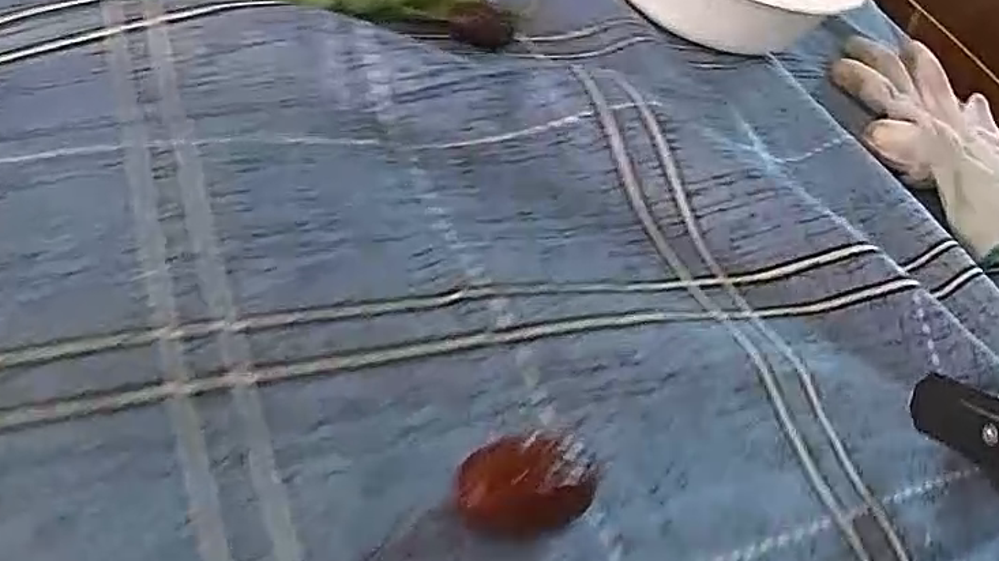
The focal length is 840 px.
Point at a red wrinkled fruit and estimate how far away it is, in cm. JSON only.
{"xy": [521, 485], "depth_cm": 17.4}
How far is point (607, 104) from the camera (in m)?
0.269
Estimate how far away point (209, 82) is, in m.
0.259
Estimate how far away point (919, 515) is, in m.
0.206
